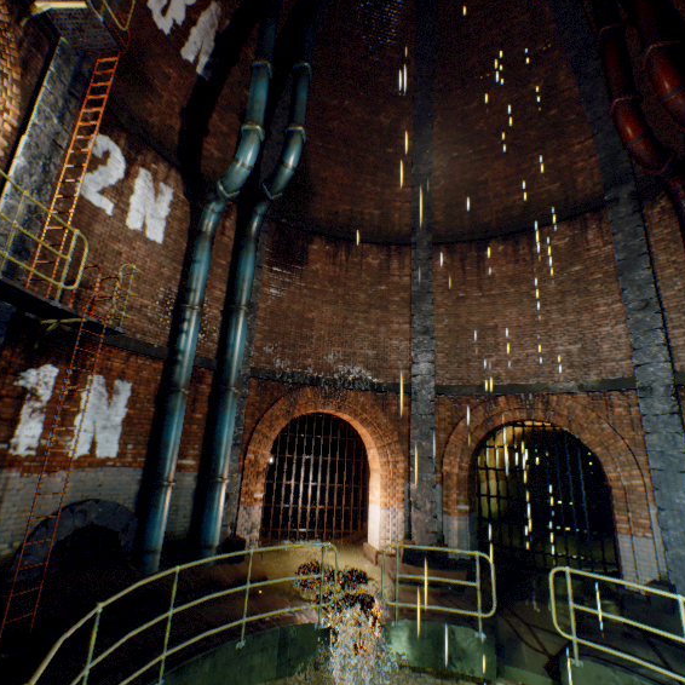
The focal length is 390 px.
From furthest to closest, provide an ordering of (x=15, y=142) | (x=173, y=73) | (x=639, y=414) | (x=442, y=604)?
(x=173, y=73) → (x=639, y=414) → (x=442, y=604) → (x=15, y=142)

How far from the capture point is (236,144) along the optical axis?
1144 cm

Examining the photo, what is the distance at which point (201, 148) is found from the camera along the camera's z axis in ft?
34.8

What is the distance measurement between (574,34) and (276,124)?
8.71 meters

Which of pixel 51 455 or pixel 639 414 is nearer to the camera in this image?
pixel 51 455

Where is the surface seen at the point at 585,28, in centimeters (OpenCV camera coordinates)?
(655, -851, 1057)

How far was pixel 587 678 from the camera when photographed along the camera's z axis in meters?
6.05

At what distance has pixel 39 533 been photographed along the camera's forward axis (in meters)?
6.52

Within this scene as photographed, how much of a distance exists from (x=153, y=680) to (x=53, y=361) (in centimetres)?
535

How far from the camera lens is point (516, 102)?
12.2m

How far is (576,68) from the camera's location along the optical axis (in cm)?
1097

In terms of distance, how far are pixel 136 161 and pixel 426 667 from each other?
39.7 feet

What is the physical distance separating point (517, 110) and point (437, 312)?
6.82 m

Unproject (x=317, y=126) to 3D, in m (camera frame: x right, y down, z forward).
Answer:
(-0.84, -7.21, 12.81)

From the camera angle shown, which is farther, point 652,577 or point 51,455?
point 652,577

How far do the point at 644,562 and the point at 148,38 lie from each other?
53.1ft

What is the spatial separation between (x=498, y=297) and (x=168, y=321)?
9.31m

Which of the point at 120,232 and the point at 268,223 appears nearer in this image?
the point at 120,232

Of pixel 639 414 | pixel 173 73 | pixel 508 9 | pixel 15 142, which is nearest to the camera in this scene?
pixel 15 142

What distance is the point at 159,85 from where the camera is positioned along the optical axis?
373 inches

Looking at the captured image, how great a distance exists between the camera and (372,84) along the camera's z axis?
12.9 metres

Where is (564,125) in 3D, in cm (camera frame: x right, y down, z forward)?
(654, -642, 1155)

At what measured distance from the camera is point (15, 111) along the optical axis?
6.12m
